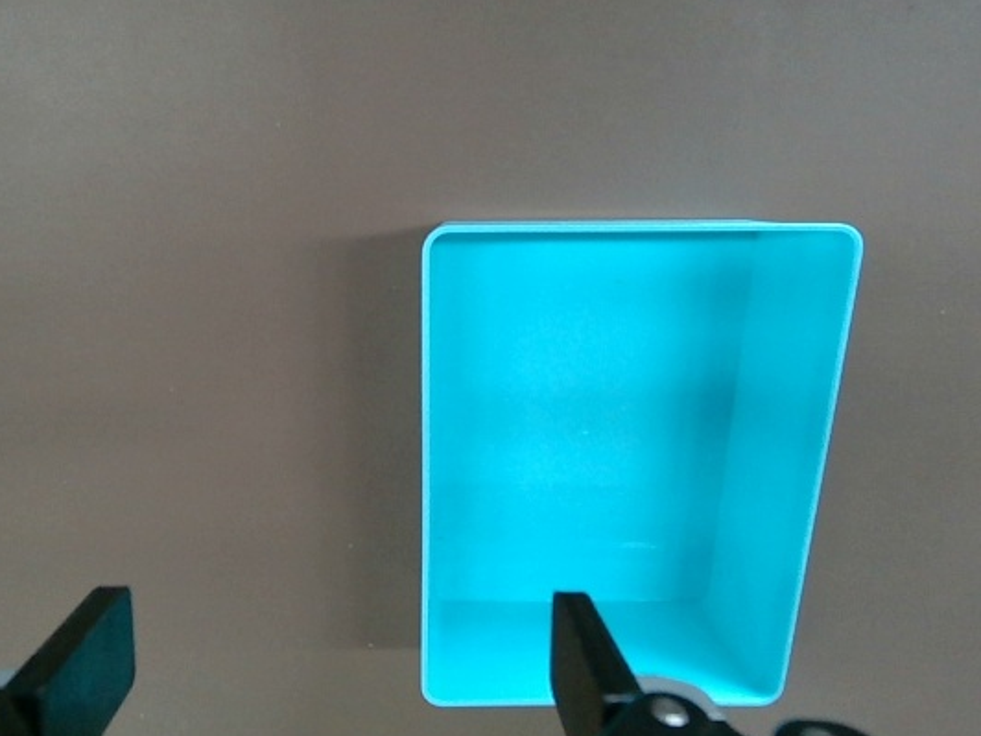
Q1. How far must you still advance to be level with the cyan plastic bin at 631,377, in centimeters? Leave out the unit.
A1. 35.4

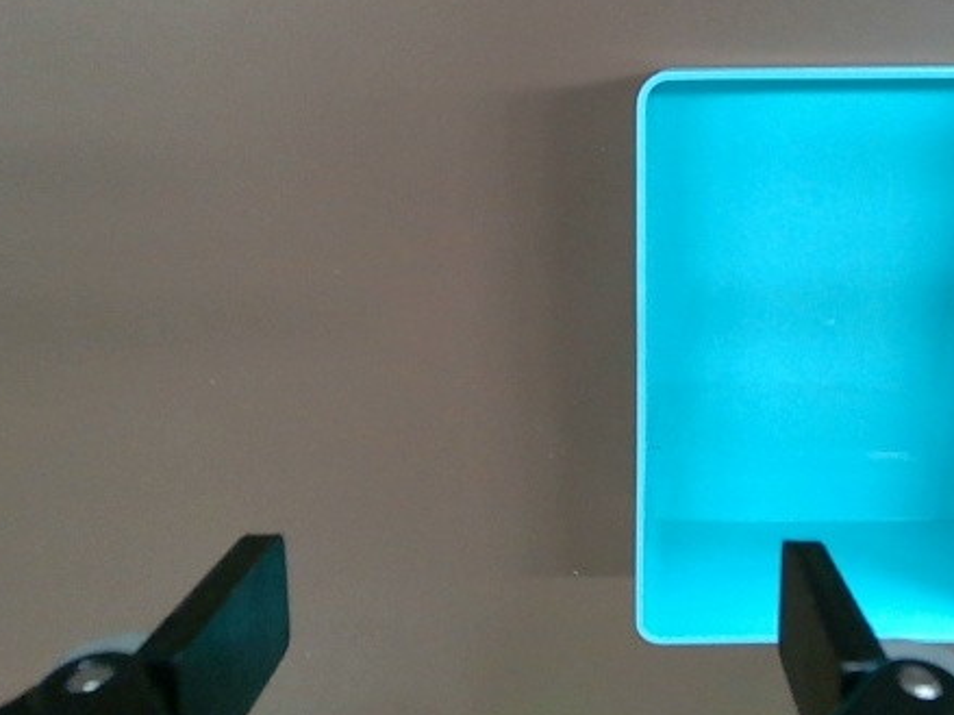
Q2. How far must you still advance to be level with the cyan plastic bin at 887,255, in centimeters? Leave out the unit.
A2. 34.7

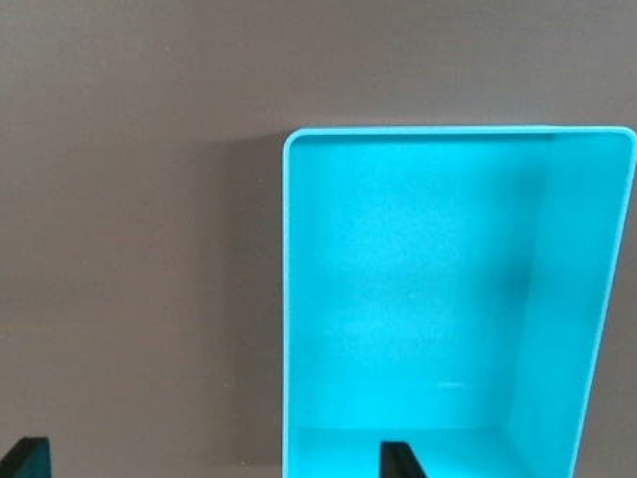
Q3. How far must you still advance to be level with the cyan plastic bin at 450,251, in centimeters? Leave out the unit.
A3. 34.8

